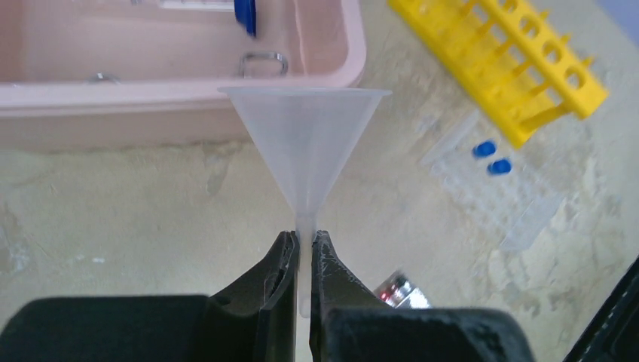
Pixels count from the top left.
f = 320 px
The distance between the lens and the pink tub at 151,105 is 7 inches.
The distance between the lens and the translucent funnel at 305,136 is 4 inches.
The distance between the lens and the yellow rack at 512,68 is 15 inches.
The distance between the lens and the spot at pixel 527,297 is 14 inches.
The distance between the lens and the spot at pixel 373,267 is 12 inches.
